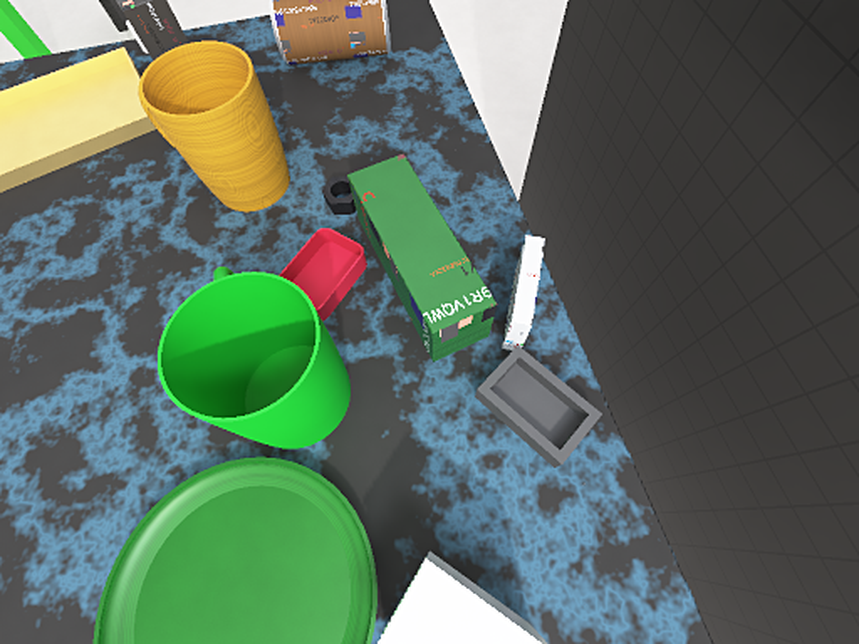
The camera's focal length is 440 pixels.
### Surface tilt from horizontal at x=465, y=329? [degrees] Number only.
90

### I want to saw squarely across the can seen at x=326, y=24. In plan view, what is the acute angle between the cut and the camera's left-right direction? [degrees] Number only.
85

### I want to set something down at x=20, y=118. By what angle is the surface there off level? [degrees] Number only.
0

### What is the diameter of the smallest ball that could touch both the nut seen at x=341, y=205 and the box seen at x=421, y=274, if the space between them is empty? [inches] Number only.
0.4

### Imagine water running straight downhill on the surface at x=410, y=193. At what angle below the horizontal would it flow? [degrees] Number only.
0

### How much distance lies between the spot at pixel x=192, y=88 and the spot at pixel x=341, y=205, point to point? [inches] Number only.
6.2

